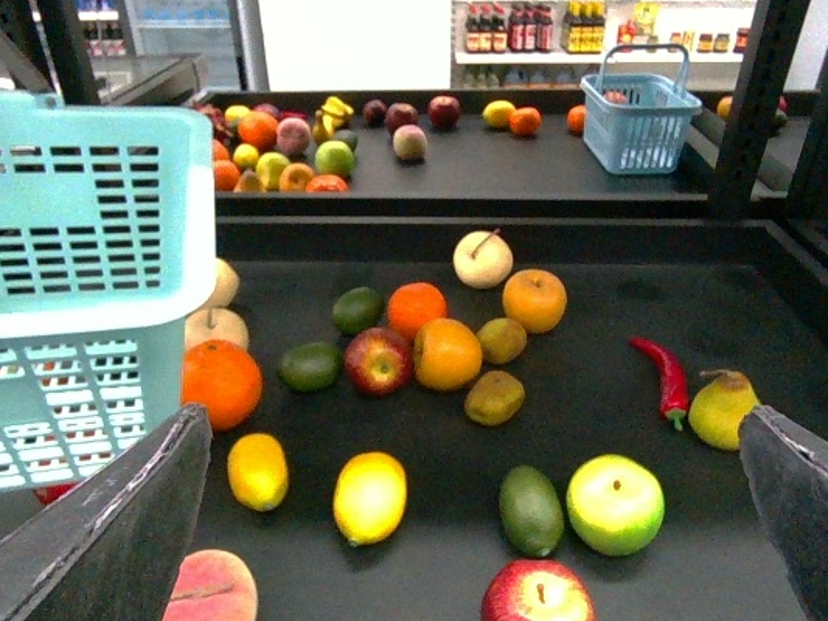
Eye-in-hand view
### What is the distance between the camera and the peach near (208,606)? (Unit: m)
0.455m.

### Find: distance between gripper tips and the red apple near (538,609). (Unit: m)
0.423m.

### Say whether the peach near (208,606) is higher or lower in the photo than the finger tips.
Lower.

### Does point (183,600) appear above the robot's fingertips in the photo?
No.

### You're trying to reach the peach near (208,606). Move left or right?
Left.

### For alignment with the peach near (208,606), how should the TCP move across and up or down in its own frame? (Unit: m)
Left 0.165m and down 0.362m.

